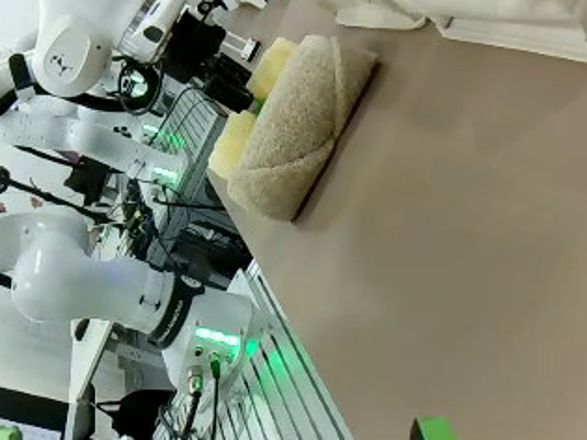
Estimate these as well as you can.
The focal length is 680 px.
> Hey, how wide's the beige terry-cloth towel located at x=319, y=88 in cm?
8.7
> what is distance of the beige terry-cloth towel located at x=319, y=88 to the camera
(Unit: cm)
69.6
